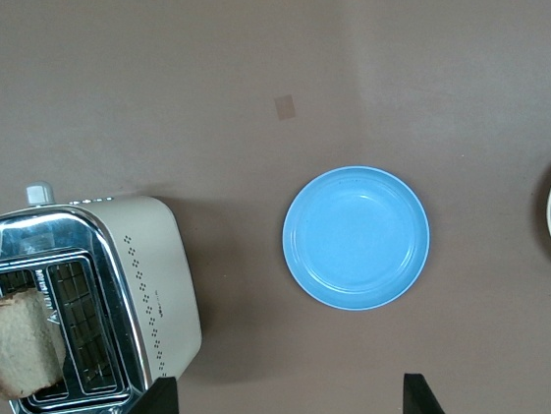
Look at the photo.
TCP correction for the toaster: 195 millimetres left / 24 millimetres up
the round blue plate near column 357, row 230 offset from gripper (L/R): 64 millimetres right
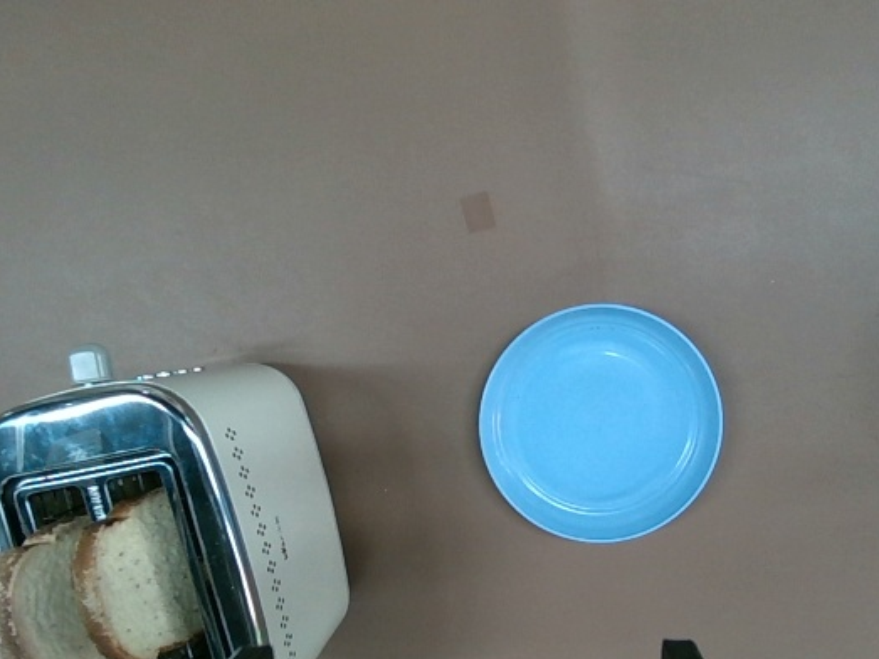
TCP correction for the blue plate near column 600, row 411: 82 millimetres right / 28 millimetres up
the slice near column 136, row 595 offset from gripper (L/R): 215 millimetres left
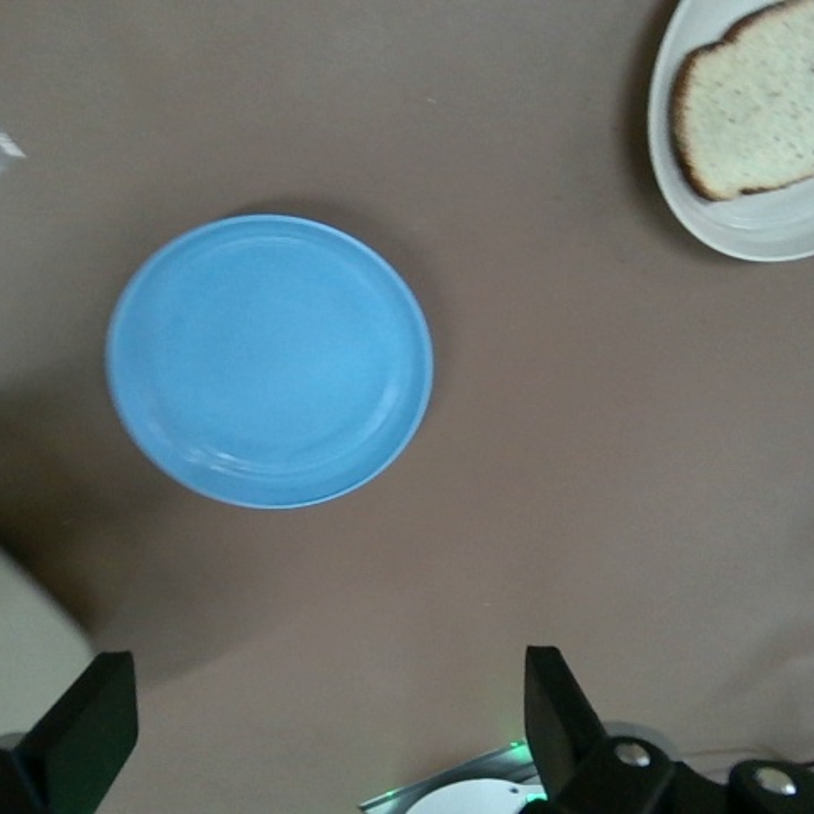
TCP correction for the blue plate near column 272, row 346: 57 millimetres left / 82 millimetres up
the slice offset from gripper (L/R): 248 millimetres right
